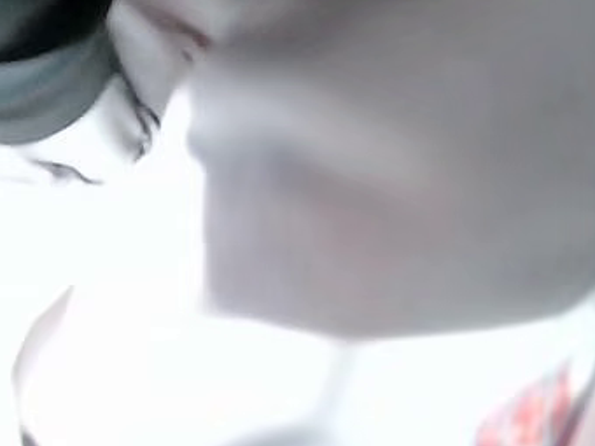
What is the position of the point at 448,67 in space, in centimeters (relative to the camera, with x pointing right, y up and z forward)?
(2.6, 2.7, 10.2)

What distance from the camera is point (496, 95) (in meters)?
0.105

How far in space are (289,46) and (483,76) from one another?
0.111 feet

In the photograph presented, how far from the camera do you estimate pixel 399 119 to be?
0.331 feet

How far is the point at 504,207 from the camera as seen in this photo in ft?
0.359

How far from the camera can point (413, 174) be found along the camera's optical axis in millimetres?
104

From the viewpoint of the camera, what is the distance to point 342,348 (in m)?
0.116

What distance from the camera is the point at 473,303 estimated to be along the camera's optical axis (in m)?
0.114

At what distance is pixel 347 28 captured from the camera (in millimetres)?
99

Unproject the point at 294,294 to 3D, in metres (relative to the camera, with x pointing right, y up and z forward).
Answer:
(-0.001, -0.014, 0.111)

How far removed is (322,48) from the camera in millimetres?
98

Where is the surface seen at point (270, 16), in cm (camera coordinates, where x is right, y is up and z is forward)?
(-0.5, 3.8, 9.9)

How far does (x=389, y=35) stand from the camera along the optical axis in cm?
10.0
